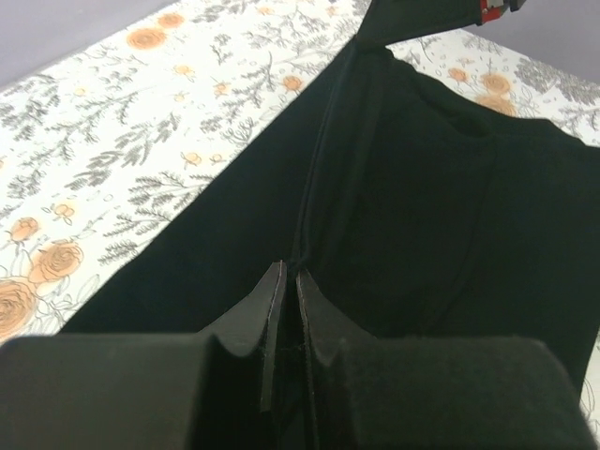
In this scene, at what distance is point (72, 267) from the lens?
237 millimetres

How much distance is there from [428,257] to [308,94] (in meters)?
0.182

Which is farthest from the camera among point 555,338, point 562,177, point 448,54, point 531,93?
point 448,54

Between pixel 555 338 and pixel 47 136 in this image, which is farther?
pixel 47 136

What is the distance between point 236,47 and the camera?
37.7cm

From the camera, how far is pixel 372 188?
282 mm

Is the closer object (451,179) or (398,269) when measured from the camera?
(398,269)

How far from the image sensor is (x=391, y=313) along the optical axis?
9.15 inches

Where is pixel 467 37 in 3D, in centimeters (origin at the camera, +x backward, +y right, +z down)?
(-41.4, 19.9, -21.7)

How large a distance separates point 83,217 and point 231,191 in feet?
0.344

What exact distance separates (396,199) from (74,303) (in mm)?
231

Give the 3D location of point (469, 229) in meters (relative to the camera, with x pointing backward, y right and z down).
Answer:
(-0.268, 0.130, 0.001)

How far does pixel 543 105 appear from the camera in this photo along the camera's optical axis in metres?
0.357

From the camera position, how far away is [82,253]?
24.3 centimetres

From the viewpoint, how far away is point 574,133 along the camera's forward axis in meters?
0.337

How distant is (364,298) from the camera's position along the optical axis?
0.236 m

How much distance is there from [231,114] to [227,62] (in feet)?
0.252

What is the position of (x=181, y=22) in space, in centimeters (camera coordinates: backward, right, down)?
(-39.4, -12.0, -22.3)

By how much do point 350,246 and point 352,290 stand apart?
0.032 metres

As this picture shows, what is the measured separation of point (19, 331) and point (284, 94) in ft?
0.894

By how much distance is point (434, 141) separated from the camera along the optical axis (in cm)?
31.1

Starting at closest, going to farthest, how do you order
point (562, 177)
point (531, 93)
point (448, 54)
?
point (562, 177)
point (531, 93)
point (448, 54)

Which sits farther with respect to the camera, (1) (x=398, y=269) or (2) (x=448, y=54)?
(2) (x=448, y=54)
